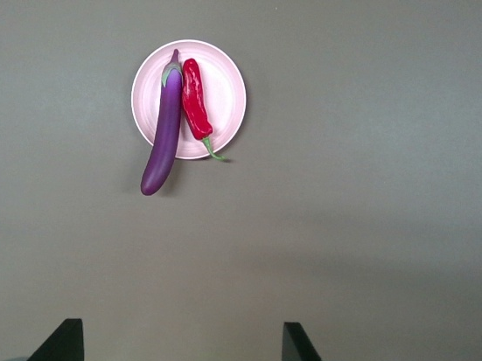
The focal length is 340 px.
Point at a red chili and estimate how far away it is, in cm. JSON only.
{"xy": [193, 92], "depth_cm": 56.4}
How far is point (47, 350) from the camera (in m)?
0.120
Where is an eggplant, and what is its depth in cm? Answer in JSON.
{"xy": [165, 142], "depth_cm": 55.7}
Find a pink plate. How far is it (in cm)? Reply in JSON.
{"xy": [222, 80], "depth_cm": 58.8}
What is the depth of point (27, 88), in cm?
61.2
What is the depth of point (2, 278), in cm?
68.3
